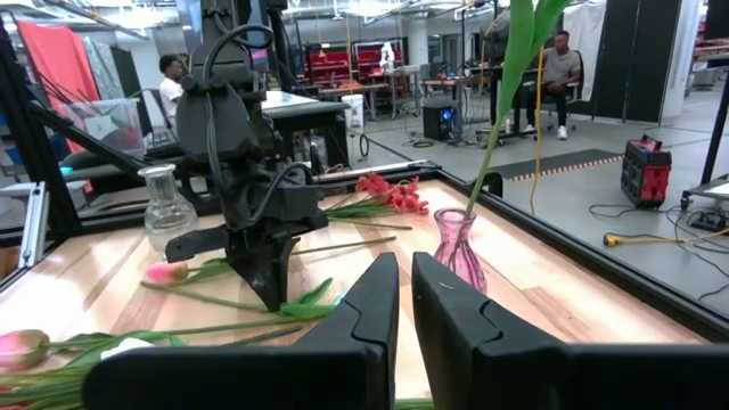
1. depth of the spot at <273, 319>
388 millimetres
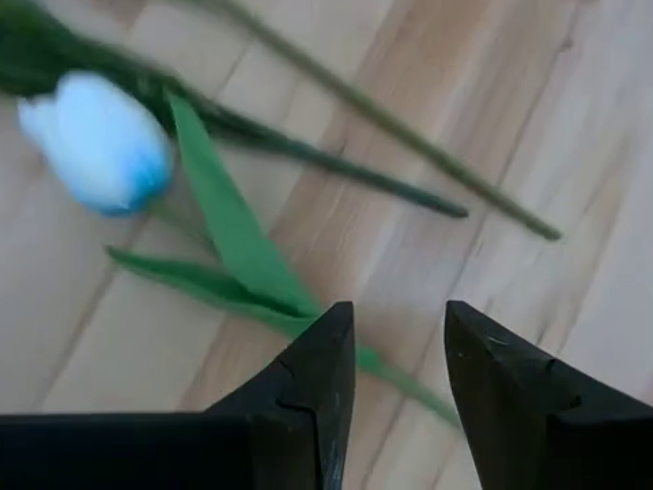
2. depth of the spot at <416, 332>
175 millimetres
